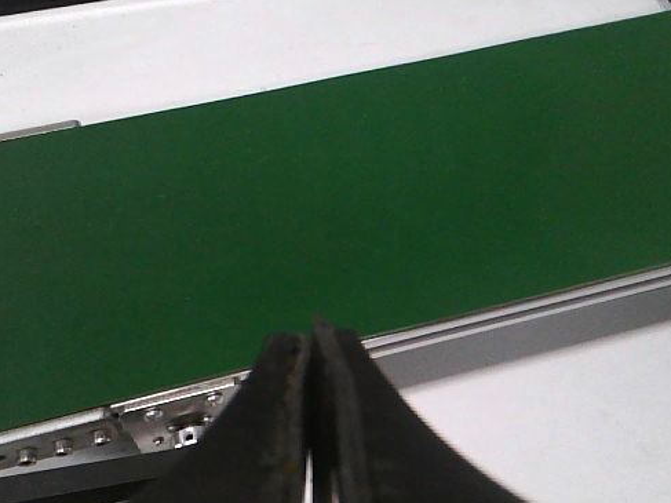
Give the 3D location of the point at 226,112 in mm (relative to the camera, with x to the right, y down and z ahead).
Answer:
(-57, -72, 346)

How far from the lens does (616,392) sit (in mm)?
349

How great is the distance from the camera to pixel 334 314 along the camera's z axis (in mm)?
290

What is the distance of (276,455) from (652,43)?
1.237 feet

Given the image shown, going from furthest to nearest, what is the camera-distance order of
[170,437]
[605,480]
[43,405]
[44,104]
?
[44,104]
[605,480]
[170,437]
[43,405]

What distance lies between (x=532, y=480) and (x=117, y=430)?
190 mm

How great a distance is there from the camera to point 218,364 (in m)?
0.277

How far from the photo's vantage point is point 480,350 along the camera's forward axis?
32.7 cm

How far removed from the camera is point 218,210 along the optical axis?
316 mm

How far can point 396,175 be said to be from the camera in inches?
12.96

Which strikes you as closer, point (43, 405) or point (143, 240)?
point (43, 405)

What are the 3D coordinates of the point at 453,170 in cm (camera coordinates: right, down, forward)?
(5.8, -4.0, 33.2)

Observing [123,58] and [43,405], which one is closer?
[43,405]

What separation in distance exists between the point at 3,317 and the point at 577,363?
0.905 feet

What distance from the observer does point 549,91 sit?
36.0cm

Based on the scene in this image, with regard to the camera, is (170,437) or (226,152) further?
(226,152)

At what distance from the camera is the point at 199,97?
0.444 meters

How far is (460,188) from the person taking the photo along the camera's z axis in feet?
1.071

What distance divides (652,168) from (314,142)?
0.164 meters

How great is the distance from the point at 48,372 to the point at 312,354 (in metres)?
0.194

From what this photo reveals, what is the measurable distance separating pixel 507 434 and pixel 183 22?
35.0 centimetres

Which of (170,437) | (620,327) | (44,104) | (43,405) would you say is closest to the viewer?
(43,405)

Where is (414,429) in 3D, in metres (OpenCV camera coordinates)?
(0.010, 0.022, 0.085)
